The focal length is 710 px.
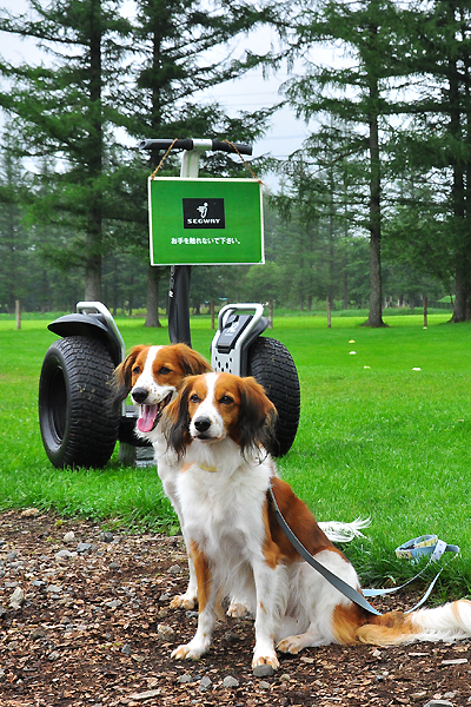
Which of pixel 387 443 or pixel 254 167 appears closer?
pixel 387 443

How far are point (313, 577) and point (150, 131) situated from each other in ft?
81.0

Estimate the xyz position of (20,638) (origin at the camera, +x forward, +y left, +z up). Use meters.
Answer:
(2.70, 0.82, -1.09)

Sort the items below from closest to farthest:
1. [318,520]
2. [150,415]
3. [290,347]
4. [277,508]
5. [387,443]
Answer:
[277,508] < [150,415] < [318,520] < [387,443] < [290,347]

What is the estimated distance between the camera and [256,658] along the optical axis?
8.03ft

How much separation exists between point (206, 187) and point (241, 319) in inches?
39.7

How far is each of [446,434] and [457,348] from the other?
32.9 feet

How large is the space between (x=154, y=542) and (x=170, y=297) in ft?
4.97

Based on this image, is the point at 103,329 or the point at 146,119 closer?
the point at 103,329

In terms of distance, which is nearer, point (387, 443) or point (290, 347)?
point (387, 443)

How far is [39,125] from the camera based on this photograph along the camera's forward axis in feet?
78.9

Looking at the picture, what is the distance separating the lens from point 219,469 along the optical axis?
251 centimetres

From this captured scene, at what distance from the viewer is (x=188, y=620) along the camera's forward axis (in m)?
2.88

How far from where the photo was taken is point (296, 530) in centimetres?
263

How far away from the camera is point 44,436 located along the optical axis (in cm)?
537

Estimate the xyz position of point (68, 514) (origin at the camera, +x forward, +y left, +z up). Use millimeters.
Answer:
(4258, 1004, -969)

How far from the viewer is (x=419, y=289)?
199ft

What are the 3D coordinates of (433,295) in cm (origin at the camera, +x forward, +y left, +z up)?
(6356, -1785, 524)

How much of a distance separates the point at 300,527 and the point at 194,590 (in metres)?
0.64

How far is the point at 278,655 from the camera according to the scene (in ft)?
8.38

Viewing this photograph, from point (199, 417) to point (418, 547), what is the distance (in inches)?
55.3

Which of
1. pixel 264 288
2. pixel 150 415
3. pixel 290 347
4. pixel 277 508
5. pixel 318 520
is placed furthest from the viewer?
pixel 264 288

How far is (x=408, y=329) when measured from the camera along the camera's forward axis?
23.5 meters
